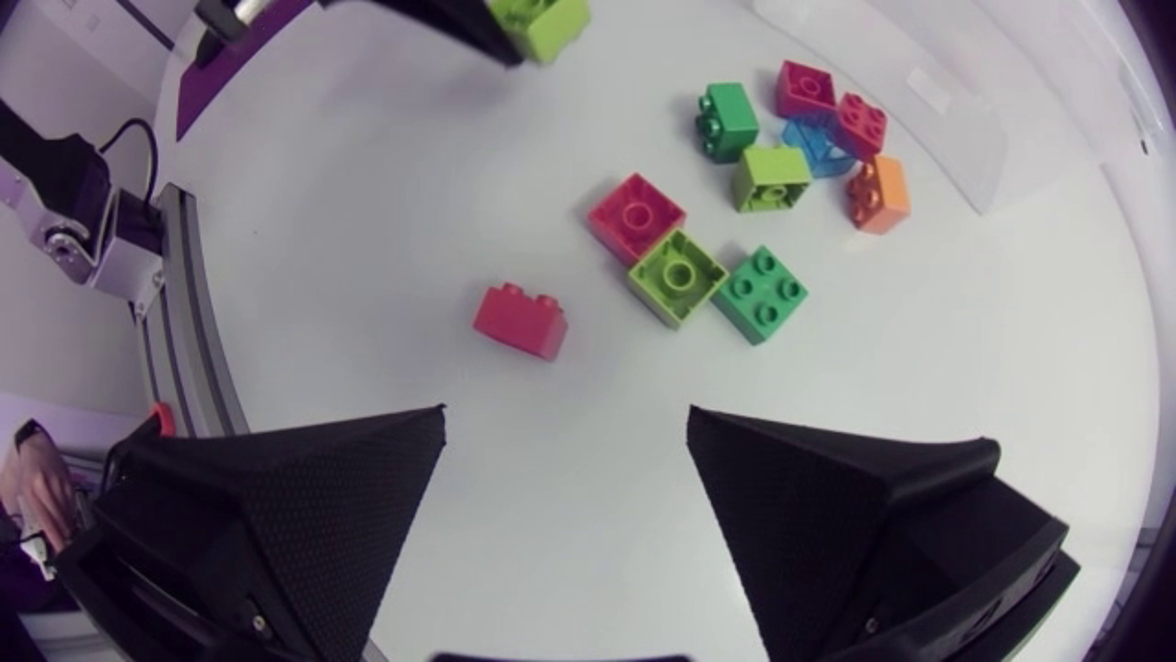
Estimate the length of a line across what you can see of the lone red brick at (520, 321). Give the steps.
True size ≈ 2.3 cm
Edge pixels: (511, 348), (531, 294)
Size in pixels = √((531 − 511)² + (348 − 294)²) = 58 px
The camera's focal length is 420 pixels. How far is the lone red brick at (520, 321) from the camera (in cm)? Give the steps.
Distance from the camera = focal length × true size ÷ size in pixels = 420 × 2.3 ÷ 58 = 16.7 cm
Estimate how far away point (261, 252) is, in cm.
23.6
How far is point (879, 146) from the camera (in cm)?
17.6
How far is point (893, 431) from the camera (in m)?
0.162
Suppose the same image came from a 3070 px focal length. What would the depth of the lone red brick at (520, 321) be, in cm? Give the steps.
Distance from the camera = focal length × true size ÷ size in pixels = 3070 × 2.3 ÷ 58 = 121.7 cm
